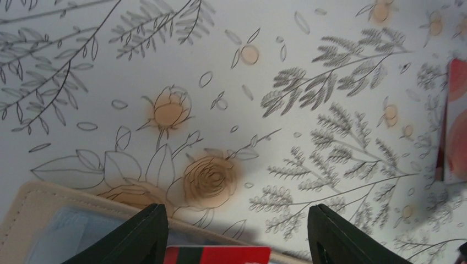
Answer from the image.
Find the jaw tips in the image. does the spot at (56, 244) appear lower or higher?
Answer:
lower
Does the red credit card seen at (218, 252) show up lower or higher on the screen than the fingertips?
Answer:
lower
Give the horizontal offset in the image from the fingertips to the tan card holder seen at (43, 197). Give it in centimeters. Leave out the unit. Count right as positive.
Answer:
-7.8
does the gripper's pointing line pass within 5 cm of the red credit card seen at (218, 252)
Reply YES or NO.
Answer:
YES
